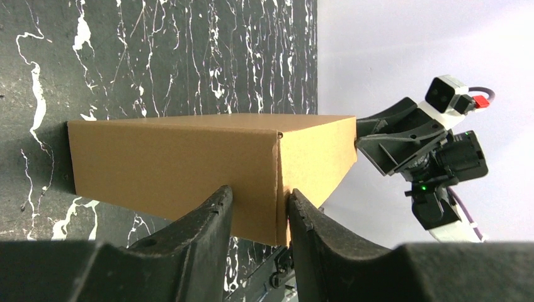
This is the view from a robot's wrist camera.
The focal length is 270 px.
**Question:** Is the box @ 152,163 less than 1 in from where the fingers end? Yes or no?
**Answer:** no

